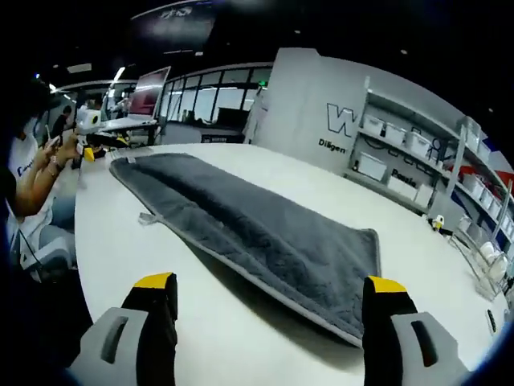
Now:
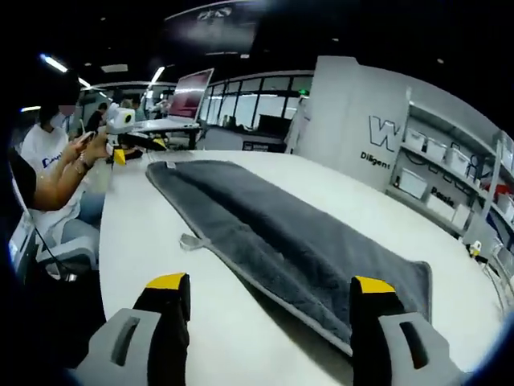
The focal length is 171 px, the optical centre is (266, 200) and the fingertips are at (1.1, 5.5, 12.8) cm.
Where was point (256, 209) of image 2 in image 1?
[202, 188]
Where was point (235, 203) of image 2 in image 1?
[184, 185]
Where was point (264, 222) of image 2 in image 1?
[209, 199]
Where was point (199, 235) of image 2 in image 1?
[154, 213]
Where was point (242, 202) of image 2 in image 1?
[191, 183]
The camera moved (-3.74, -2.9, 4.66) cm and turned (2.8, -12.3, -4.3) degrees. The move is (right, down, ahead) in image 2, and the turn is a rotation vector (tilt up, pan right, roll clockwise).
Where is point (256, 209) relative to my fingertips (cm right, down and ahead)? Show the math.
In image 1: (202, 188)
Lens distortion: small
Corrected for the turn = (202, 188) rotated by (-2.8, 12.3, 4.3) degrees = (242, 194)
Shift in y = 194 - 209 = -15 px
Pixels from centre = 194 - 200 = -6 px
Depth = (focal length · move down - pixels from centre · move ahead) / shift = (171 · (-2.9) - (-6) · 4.66) / (-15) = (-495.9 - (-27.96)) / (-15) = -467.94 / (-15) = 31.2 cm
Right of the camera = (x - centre x) · depth / focal length = (256 - 266) · 31.2 / 171 = -1.8 cm
Down from the camera = (y - centre y) · depth / focal length = (209 - 200) · 31.2 / 171 = 1.6 cm
From the fingertips = (right, down, depth) - fingertips = (-1.8, 1.6, 31.2) - (1.1, 5.5, 12.8) = (-2.9, -3.9, 18.4) cm
Between the fingers? no
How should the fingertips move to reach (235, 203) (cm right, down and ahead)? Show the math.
In image 1: (184, 185)
Lens distortion: too large to triangulate
Depth ≈ 32.6 cm
Right of the camera = (x - centre x) · depth / focal length = (235 - 266) · 32.6 / 171 = -5.9 cm
Down from the camera = (y - centre y) · depth / focal length = (203 - 200) · 32.6 / 171 = 0.6 cm
From the fingertips = (right, down, depth) - fingertips = (-5.9, 0.6, 32.6) - (1.1, 5.5, 12.8) = (-7.0, -4.9, 19.8) cm
Between the fingers? no
